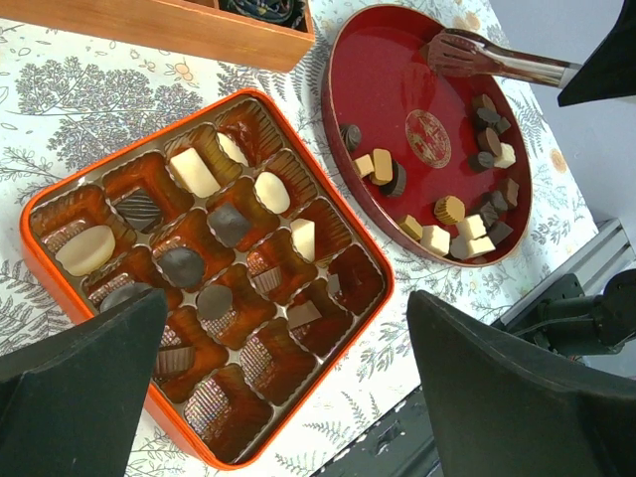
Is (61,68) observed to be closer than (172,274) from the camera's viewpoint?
No

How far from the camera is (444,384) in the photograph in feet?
0.382

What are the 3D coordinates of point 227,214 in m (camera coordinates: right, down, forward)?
(-0.064, -0.017, 0.297)

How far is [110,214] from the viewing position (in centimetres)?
24.2

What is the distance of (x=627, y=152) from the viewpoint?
0.673 m

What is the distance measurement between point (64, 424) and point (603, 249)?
2.432 ft

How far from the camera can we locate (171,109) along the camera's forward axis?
32.1 cm

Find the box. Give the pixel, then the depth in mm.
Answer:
[30,229], 199 mm

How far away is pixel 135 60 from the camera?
316mm

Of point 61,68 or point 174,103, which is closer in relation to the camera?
point 61,68

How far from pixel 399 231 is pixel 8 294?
29.7 cm

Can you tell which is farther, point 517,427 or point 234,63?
point 234,63

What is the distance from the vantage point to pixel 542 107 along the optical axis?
2.323ft

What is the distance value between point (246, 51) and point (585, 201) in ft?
2.095

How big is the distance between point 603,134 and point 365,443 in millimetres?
627

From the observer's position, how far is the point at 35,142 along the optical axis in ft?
0.858

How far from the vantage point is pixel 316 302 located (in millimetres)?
314

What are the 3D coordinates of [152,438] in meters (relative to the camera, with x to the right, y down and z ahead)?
(-0.102, 0.123, 0.255)
